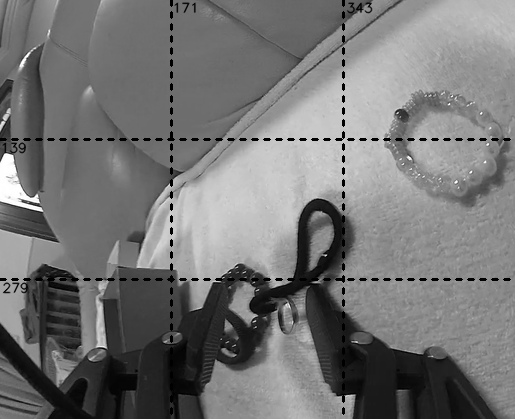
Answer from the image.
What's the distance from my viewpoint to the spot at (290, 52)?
~6.7 inches
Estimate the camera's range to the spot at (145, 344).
~7.3 inches
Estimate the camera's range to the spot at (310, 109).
~6.4 inches
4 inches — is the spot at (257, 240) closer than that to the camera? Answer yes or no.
No
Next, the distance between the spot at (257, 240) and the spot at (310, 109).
~3.7 inches
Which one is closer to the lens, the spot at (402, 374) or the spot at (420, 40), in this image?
The spot at (402, 374)
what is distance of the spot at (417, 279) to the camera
~3.3 inches
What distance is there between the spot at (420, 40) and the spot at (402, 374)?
~6.3 inches
